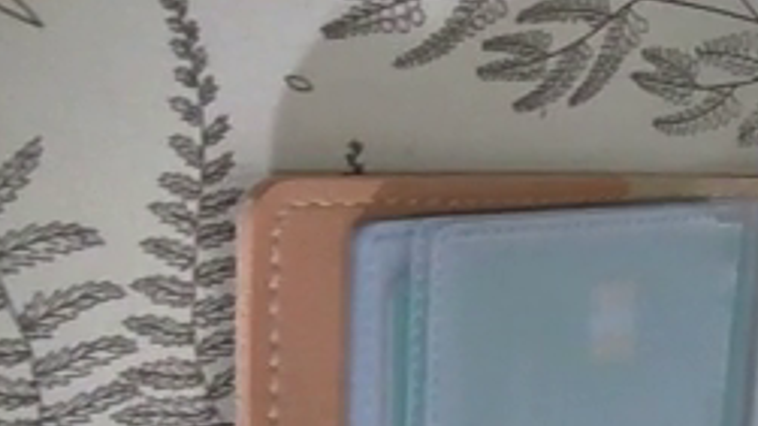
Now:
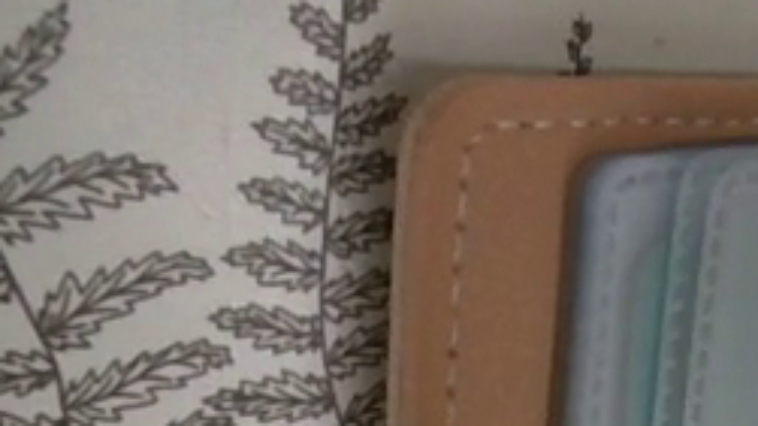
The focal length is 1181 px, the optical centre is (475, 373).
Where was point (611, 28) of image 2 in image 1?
[376, 146]
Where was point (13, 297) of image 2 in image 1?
[6, 306]
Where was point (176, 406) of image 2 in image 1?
[103, 376]
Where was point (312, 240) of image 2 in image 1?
[186, 275]
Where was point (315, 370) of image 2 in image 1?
[190, 357]
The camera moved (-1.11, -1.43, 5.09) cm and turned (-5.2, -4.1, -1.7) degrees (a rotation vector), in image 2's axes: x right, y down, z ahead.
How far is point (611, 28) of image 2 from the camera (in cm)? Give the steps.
Match in image 1: (376, 146)
Lens distortion: small
With the camera's turn undone = (376, 146) rotated by (5.2, 4.1, 1.7) degrees = (468, 32)
Shift in x = 468 - 611 = -143 px
Pixels from centre = 468 - 475 = -7 px
Depth = (focal length * move right - pixels from centre * move ahead) / shift = (1181 * (-1.11) - (-7) * 5.09) / (-143) = (-1310.91 - (-35.63)) / (-143) = -1275.28 / (-143) = 8.9 cm
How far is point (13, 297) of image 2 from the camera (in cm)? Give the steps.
Match in image 1: (6, 306)
Lens distortion: small
With the camera's turn undone = (6, 306) rotated by (5.2, 4.1, 1.7) degrees = (101, 188)
Shift in y = 188 - 297 = -109 px
Pixels from centre = 188 - 373 = -185 px
Depth = (focal length * move down - pixels from centre * move ahead) / shift = (1181 * (-1.43) - (-185) * 5.09) / (-109) = (-1688.83 - (-941.65)) / (-109) = -747.18 / (-109) = 6.9 cm
